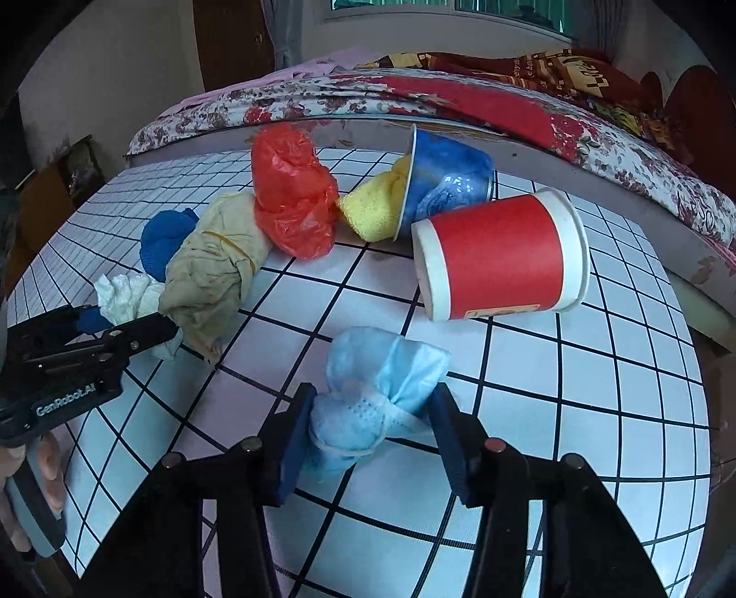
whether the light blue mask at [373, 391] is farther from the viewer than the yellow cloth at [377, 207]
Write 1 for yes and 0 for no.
0

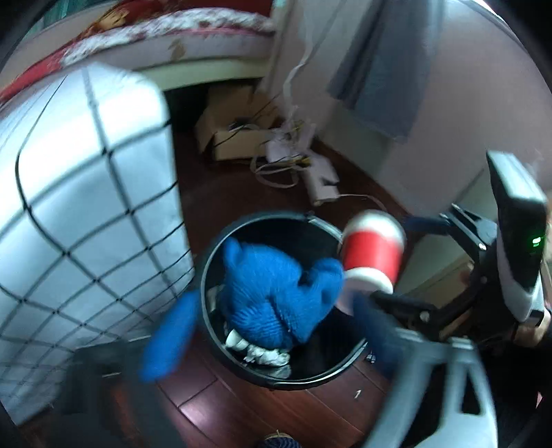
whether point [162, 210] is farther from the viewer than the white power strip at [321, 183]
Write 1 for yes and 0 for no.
0

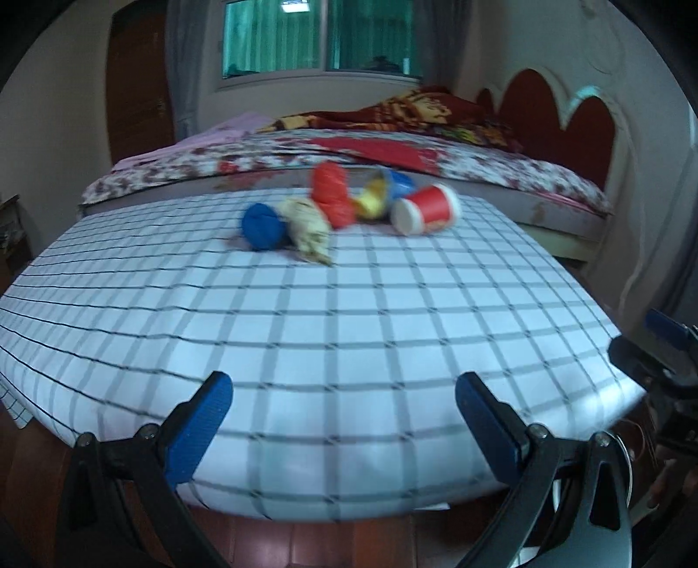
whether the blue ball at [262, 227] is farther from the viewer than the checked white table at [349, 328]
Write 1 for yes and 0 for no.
1

